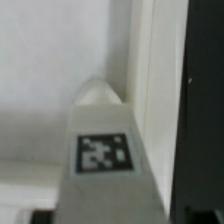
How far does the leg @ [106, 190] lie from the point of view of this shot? I'd estimate 0.078 metres.
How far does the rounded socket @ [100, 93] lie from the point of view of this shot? I'd estimate 0.134 metres.
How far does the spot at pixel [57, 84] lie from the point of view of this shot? I'd estimate 0.153 metres.
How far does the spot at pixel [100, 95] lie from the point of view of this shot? I'd estimate 0.133 metres.
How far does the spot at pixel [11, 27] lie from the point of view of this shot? I'd estimate 0.145 metres.
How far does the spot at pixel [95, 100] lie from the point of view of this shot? I'd estimate 0.131 metres.
